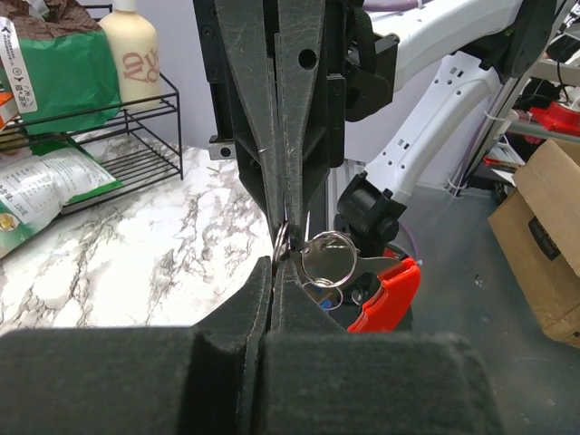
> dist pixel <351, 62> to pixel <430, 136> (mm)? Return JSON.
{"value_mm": 229}
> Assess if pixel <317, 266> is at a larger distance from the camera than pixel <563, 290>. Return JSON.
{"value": false}
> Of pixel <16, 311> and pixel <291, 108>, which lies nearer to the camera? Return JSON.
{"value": "pixel <291, 108>"}
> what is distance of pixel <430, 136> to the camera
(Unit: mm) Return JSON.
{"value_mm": 448}
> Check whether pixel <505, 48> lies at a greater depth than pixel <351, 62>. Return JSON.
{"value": true}
